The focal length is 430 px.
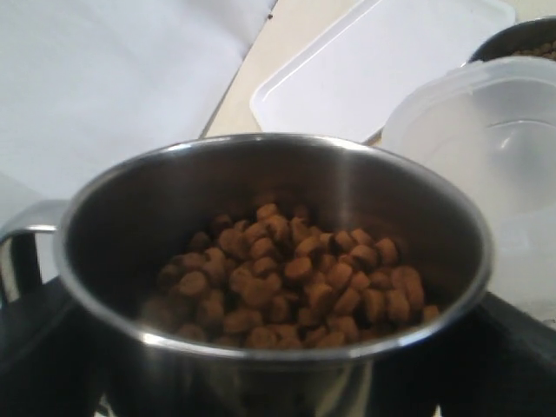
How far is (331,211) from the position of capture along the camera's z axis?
0.14 meters

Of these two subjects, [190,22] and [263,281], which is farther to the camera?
[190,22]

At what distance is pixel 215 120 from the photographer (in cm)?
59.1

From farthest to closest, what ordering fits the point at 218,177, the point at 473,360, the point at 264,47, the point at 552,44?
the point at 264,47
the point at 552,44
the point at 218,177
the point at 473,360

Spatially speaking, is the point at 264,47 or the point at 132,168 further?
the point at 264,47

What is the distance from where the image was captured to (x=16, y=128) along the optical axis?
1.424ft

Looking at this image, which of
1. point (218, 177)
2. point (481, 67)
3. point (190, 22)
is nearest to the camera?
point (218, 177)

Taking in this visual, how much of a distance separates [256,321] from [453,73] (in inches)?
6.21

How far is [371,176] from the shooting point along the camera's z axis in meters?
0.13

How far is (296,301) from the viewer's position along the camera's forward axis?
0.289 feet

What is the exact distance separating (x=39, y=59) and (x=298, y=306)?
1.514ft

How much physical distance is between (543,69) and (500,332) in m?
0.14

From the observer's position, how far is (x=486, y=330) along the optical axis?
7.6 centimetres

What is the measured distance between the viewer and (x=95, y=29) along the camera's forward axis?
480 mm

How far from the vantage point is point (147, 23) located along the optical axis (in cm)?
52.1

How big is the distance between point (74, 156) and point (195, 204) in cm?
39.4

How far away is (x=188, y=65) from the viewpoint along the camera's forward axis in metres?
0.57

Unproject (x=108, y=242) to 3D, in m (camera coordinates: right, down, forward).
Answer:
(-0.043, 0.014, 0.111)

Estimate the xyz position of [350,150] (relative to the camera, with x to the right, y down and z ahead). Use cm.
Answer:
(2.3, -1.2, 12.9)

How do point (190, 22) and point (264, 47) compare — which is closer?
point (190, 22)

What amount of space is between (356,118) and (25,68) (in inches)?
13.31

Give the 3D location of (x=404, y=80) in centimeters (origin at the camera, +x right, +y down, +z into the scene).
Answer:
(12.7, -10.7, 42.5)

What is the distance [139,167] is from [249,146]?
1.35 inches
